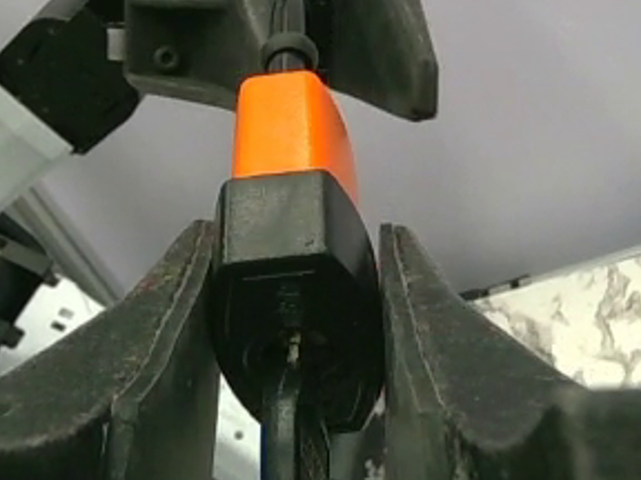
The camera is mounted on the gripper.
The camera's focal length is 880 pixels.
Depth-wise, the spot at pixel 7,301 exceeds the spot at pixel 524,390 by 17.6 in.
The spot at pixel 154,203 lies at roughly 32.3 in from the camera.
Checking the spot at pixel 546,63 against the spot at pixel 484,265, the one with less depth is the spot at pixel 546,63.
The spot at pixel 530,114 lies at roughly 29.0 in from the camera.
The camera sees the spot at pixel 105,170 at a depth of 31.4 in.
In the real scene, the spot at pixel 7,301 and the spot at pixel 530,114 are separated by 17.4 in, point to point.
